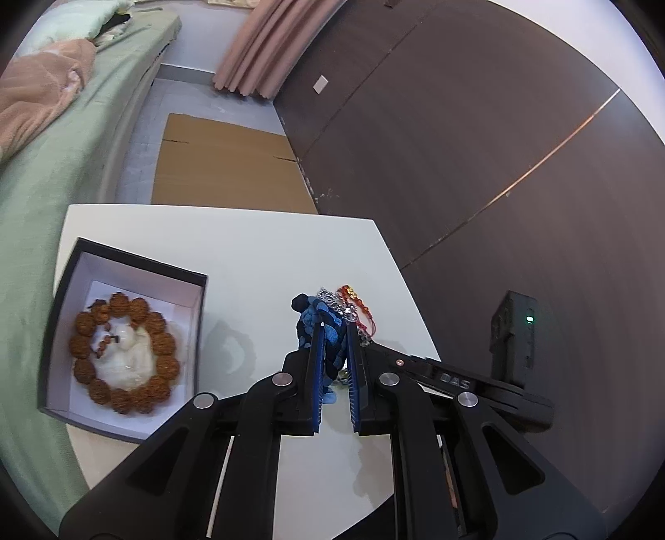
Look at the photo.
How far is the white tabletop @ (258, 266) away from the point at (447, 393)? 21.3 cm
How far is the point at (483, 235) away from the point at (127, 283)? 74.0 cm
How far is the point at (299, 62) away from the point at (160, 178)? 119.5 cm
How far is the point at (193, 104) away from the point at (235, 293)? 135.5 cm
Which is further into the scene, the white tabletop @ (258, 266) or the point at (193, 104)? the point at (193, 104)
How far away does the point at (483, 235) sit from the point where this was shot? 61.0 cm
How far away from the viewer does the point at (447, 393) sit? 14.4 cm
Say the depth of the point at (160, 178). 72.0 cm
